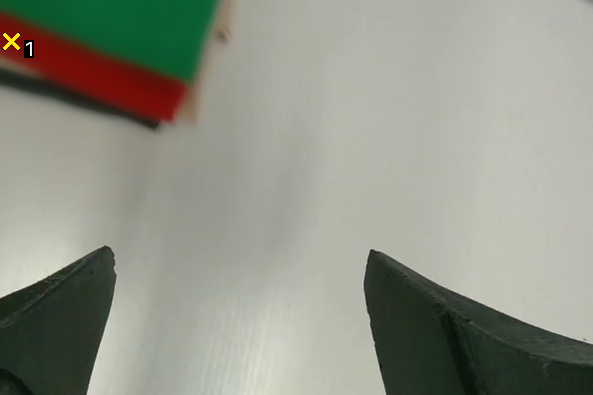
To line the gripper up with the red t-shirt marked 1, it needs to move 5.0 inches to the left.
